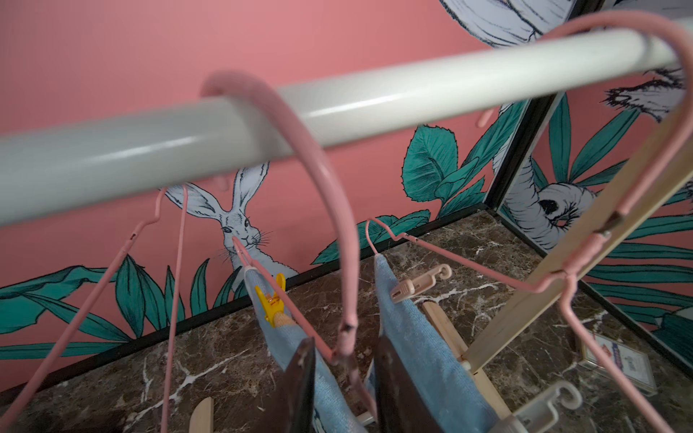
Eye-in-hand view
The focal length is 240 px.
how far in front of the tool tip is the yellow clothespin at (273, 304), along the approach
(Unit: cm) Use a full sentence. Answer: The forward offset of the yellow clothespin at (273, 304) from the gripper's fingertips along the gripper's pointing direction is 10.8 centimeters.
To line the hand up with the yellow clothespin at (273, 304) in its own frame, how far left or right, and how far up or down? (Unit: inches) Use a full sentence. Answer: To center the yellow clothespin at (273, 304) on the tool axis, the gripper moves 2.6 inches left and 3.7 inches down.
